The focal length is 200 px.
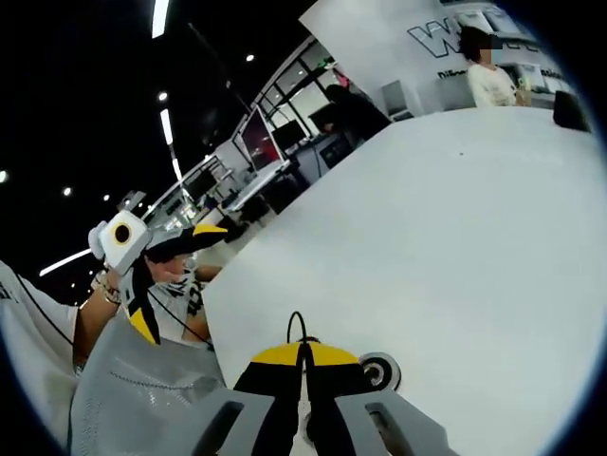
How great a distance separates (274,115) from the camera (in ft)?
10.947

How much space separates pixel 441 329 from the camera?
0.420ft

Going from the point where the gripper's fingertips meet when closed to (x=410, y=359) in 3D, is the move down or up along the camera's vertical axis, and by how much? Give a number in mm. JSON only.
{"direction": "down", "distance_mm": 34}

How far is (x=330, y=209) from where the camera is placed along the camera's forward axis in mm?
425

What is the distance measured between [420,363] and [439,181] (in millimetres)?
280

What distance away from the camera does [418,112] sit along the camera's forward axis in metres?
1.419

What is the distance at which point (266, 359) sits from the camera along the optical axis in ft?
0.251

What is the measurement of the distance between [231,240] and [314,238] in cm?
303.1

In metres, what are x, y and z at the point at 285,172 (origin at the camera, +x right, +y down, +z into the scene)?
(-0.077, -0.265, 0.734)

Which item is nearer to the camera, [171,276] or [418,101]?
[171,276]

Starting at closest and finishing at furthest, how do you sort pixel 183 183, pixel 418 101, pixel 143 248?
pixel 143 248
pixel 418 101
pixel 183 183

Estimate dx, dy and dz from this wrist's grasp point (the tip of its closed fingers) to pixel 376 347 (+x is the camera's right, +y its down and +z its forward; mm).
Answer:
(58, 32, 28)

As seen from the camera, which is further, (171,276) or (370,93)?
(370,93)

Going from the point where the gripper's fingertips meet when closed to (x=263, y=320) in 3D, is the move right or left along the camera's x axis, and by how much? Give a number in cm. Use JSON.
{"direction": "left", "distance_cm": 6.6}

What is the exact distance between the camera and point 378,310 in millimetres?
183

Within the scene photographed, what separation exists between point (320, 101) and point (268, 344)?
11.691 feet

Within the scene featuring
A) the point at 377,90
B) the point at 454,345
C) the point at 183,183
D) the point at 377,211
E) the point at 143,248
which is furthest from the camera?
the point at 183,183

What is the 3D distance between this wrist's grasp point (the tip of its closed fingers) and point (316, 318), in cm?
10.1

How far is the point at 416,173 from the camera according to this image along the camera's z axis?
0.332 meters

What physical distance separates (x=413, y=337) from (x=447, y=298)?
0.047m

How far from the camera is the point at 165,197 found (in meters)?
3.610

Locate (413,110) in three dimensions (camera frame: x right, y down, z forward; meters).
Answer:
(1.038, -1.272, 1.435)

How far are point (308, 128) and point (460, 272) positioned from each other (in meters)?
3.780

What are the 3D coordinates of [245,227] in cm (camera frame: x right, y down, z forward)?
(-101.4, -23.8, 323.8)

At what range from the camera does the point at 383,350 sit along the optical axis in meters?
0.147

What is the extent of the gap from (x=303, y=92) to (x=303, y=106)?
28.1 cm

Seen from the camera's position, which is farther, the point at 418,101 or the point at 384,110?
the point at 384,110
